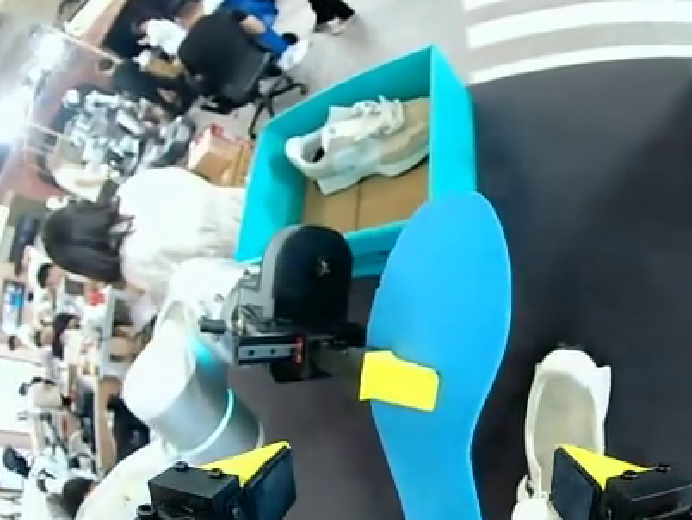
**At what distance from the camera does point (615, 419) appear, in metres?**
0.295 metres

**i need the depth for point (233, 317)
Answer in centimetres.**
28.8 centimetres

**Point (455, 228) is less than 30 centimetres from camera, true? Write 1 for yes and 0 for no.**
1

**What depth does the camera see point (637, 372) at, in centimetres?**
29.4 centimetres

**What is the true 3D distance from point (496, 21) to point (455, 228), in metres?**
2.062 metres

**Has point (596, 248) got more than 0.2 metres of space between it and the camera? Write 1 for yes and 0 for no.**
1

